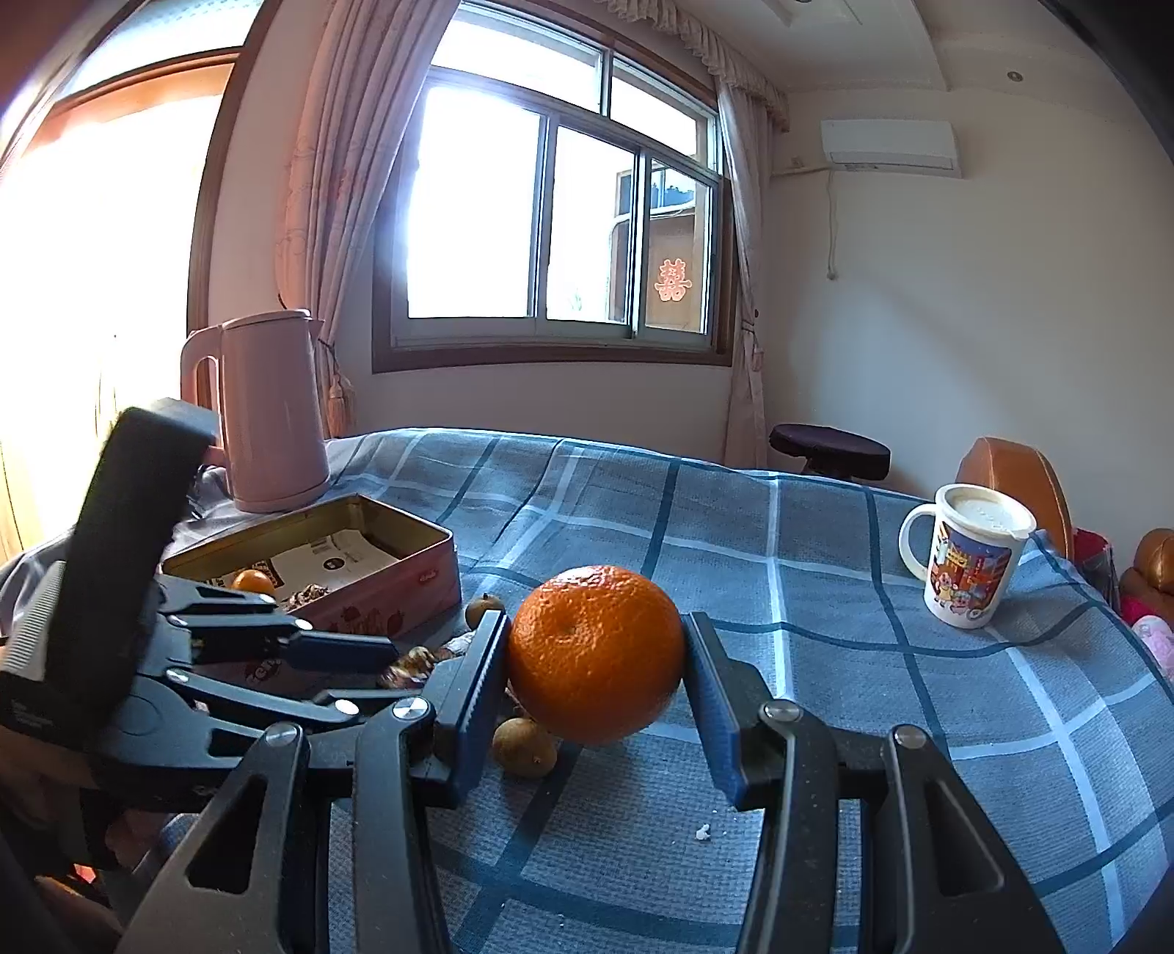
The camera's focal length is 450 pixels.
Suppose the pink kettle at (271, 448) slid a tiny bit left within the picture. Would its on-screen distance from the large orange at (596, 641) grow? -> yes
After img = np.fliplr(img), which side of the pink kettle at (271, 448) is the large orange at (596, 641) on, left or right? -> left
